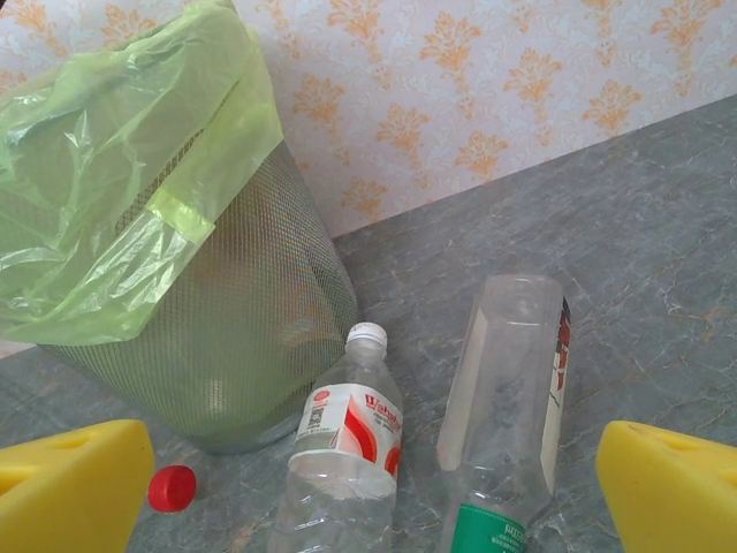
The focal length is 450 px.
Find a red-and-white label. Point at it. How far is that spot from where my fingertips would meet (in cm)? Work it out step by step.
Where the fingertips would meet: at (374, 442), depth ≈ 9.3 cm
Red-and-white label: at (357, 423), depth ≈ 27.8 cm
Forward = object depth - fingertip depth = 27.8 - 9.3 = 18.5 cm
Right of the fingertips ≈ -1.0 cm
Down from the fingertips ≈ 5.8 cm
Distance = √(forward² + right² + down²) = √(18.5² + (-1.0)² + 5.8²) = 19.4 cm
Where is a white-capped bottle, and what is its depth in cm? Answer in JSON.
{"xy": [339, 498], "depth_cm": 24.9}
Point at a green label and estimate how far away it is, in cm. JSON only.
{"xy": [481, 530], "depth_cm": 21.9}
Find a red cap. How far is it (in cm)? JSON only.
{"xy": [173, 486], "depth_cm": 32.3}
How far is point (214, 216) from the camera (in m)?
0.236
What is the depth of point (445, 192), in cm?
53.6
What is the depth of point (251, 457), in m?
0.367
